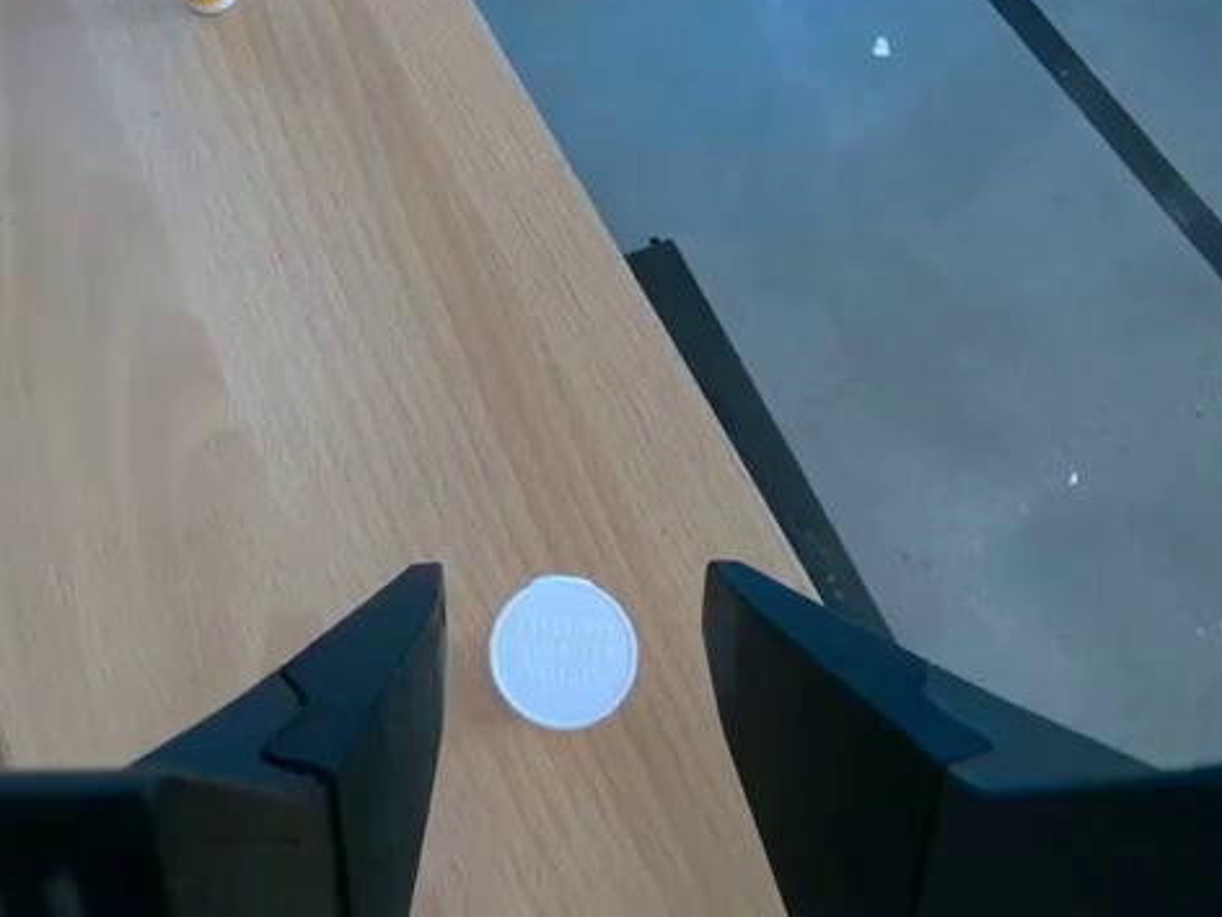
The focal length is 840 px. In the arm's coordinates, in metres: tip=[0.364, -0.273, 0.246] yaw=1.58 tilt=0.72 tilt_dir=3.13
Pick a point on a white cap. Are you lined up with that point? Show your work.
White cap: pixel (563, 633)
Where the gripper would land, going straight down: (568, 640)
Offset right in the picture ≈ -0.001 m
Offset up in the picture ≈ 0.001 m
Picture right, in the arm's axes = (cos(yaw), sin(yaw)) = (cos(1.58), sin(1.58)) = (-0.009, 1.000)
Picture up, in the arm's axes = (-sin(yaw), cos(yaw)) = (-1.000, -0.009)
Move = offset right · picture right + offset up · picture up = -0.001 · (-0.009, 1.000) + 0.001 · (-1.000, -0.009) = (-0.001, -0.001) m
New position = tip + move = (0.364, -0.273) + (-0.001, -0.001) = (0.363, -0.274) m
Length of the move = √((-0.001)² + (-0.001)²) = 0.001 m
Lined up (within 0.02 m)? 0.001 < 0.02, so yes
